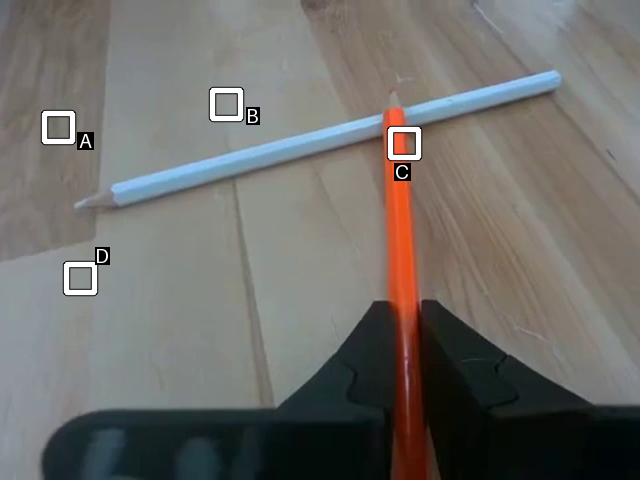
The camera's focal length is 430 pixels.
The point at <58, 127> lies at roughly 16.9 cm from the camera.
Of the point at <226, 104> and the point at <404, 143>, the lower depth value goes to the point at <404, 143>.
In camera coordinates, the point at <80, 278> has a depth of 13.0 cm.
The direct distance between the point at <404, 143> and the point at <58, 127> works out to 12.8 cm.
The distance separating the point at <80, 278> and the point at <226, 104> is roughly 8.0 cm.
